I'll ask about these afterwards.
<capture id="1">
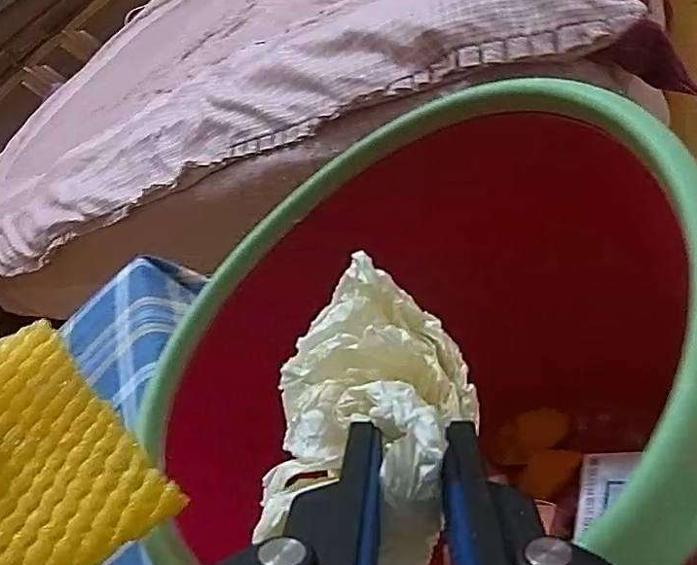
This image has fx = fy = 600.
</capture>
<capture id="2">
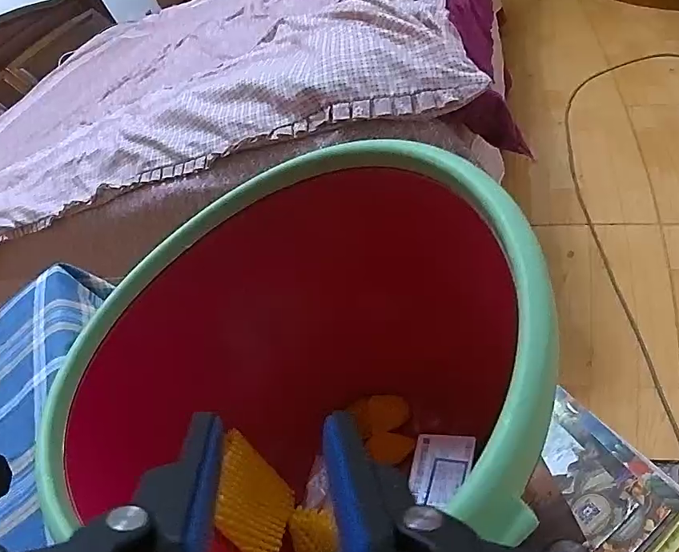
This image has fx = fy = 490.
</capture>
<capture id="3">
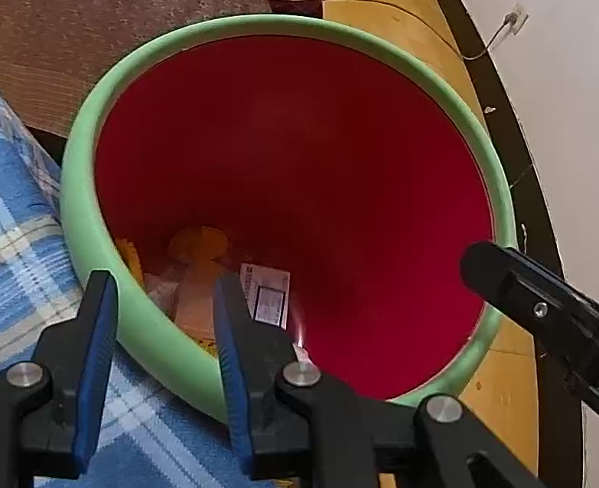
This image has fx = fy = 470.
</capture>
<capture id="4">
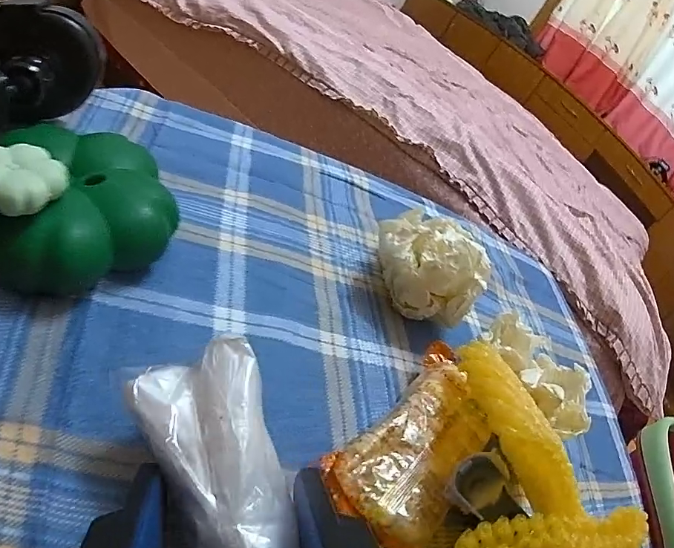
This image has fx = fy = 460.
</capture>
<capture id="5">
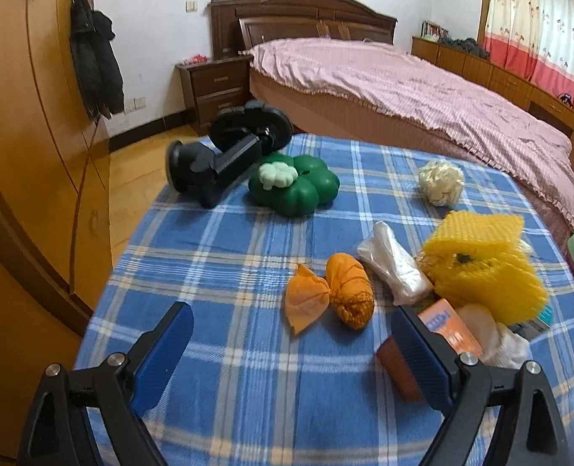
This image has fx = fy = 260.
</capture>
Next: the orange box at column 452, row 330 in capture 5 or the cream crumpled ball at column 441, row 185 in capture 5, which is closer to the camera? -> Closer: the orange box
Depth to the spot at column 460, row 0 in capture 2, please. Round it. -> About 81 centimetres from the camera.
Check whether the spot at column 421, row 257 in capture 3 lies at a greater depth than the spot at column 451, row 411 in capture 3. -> Yes
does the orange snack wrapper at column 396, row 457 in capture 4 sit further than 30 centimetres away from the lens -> No
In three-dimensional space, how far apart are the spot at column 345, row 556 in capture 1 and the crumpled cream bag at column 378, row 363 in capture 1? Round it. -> I'd say 6 centimetres.
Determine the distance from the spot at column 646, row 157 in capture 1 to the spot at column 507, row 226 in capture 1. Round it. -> Just about 12 centimetres.
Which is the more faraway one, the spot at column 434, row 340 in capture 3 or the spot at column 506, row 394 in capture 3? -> the spot at column 506, row 394 in capture 3
